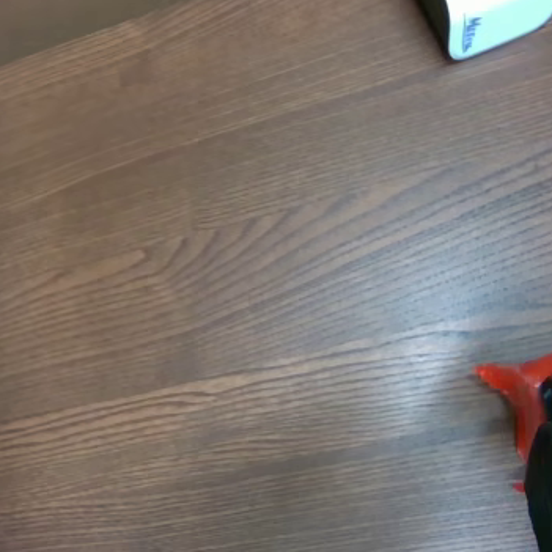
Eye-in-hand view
Looking at the gripper, is the white barcode scanner off to its left or its right?
Answer: right
Find the depth of the white barcode scanner. Roughly is fine.
Answer: 15 inches
Up or down from the gripper's aim in the wrist cam: how far to the white barcode scanner? Roughly is fine.
Answer: up by 3 inches
